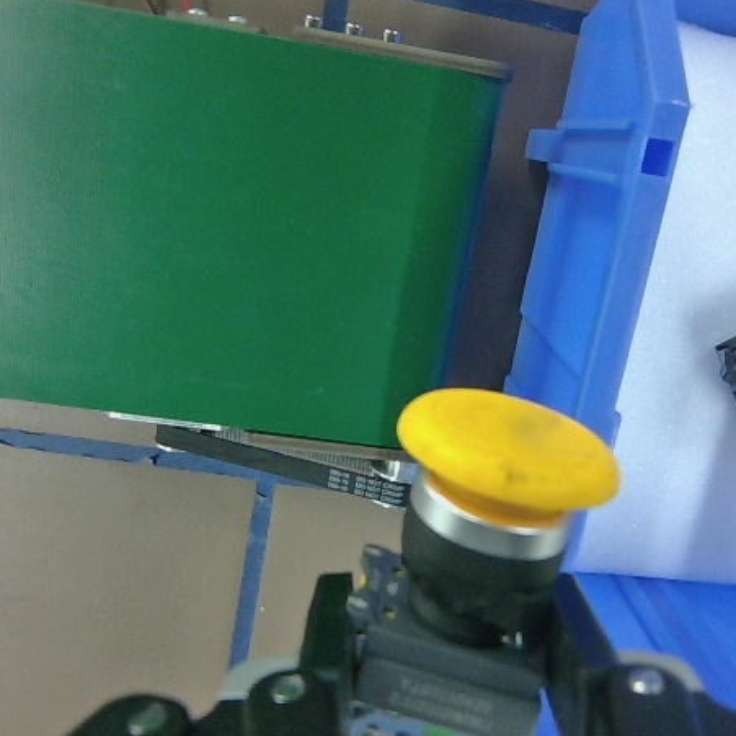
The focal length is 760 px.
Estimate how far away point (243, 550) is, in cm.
40.2
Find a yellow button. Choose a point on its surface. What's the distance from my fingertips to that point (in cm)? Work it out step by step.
Where the fingertips would meet: pixel (444, 617), depth: about 16.0 cm
Yellow button: pixel (509, 459), depth: about 14.5 cm
Ahead = object depth - fingertip depth = 14.5 - 16.0 = -1.5 cm
Right of the fingertips: about 1.1 cm
Down from the fingertips: about -3.6 cm
Straight-line distance = sqrt(ahead^2 + right^2 + down^2) = sqrt((-1.5)^2 + 1.1^2 + (-3.6)^2) = 4.1 cm
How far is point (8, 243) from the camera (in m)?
0.282
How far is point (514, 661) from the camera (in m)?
0.125
